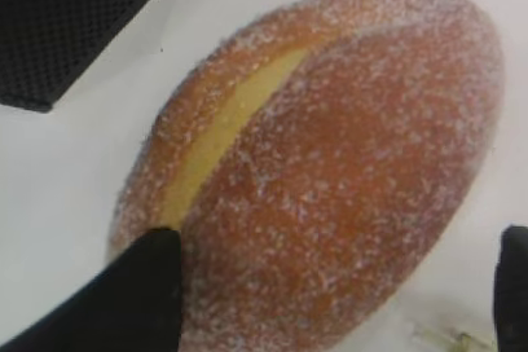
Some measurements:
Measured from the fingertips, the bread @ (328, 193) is 1.8 cm away.
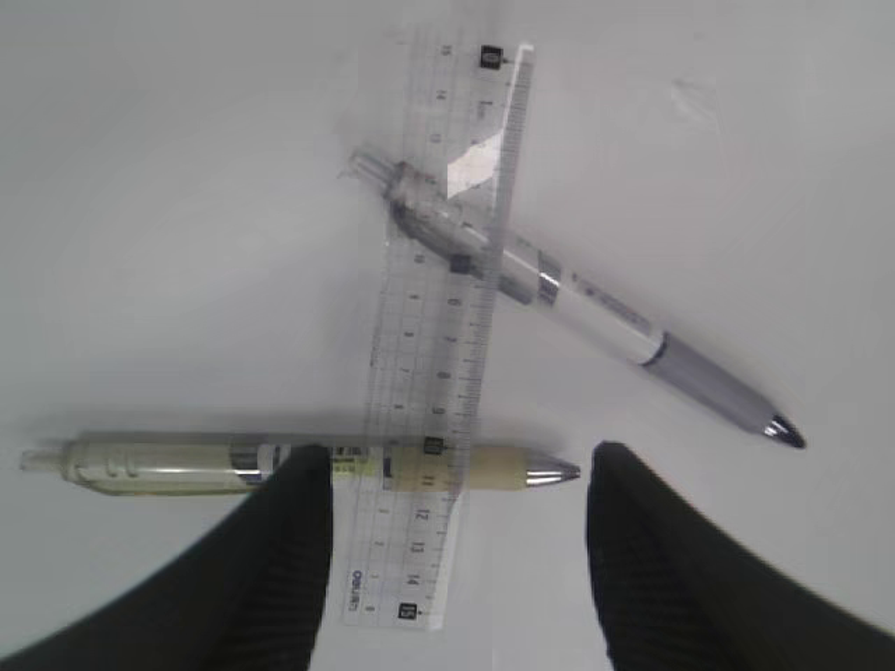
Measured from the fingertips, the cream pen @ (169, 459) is 9.7 cm away.
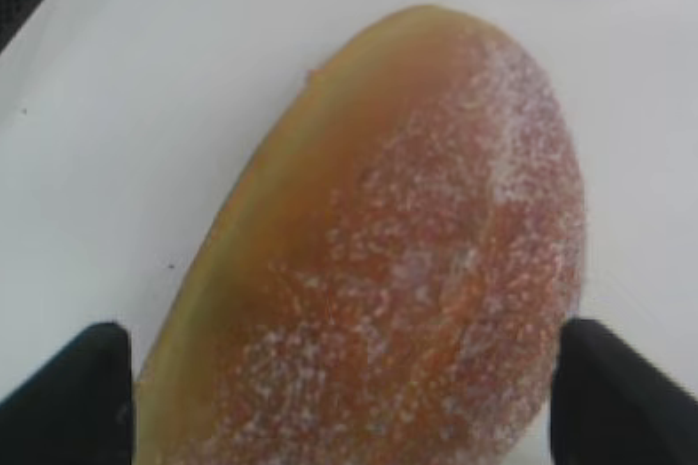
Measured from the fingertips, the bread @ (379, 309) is 1.8 cm away.
